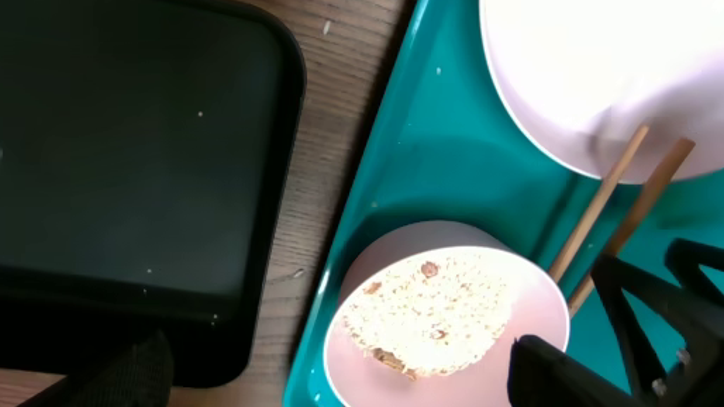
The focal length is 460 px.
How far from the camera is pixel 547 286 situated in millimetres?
215

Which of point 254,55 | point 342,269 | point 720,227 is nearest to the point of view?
point 254,55

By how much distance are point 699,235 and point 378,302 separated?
0.189 metres

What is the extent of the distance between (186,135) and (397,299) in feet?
0.446

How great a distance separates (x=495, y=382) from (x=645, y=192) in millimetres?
126

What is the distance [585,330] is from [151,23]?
296 millimetres

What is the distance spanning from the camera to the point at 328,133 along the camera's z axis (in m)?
0.219

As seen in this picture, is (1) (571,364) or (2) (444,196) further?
(2) (444,196)

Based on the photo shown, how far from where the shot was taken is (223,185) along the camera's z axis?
0.730 feet

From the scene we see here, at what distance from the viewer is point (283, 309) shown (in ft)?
0.869

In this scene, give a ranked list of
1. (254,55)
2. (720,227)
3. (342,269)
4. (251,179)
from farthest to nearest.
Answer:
(720,227), (342,269), (251,179), (254,55)

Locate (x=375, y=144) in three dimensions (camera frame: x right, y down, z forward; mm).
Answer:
(6, -27, 207)

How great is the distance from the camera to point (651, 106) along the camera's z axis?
0.733 feet

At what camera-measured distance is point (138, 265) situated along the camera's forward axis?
9.37 inches

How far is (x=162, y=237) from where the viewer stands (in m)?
0.232

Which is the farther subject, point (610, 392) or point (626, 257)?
point (626, 257)

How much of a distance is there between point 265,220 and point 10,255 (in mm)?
133

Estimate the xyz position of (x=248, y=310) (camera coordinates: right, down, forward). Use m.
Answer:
(-0.063, 0.059, 0.251)

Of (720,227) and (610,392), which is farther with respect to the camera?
(720,227)

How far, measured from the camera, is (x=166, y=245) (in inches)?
9.23

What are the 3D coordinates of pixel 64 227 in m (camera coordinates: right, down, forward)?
(-0.151, 0.012, 0.224)

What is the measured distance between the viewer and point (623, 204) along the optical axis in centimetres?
25.3

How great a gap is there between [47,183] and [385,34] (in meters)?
0.175
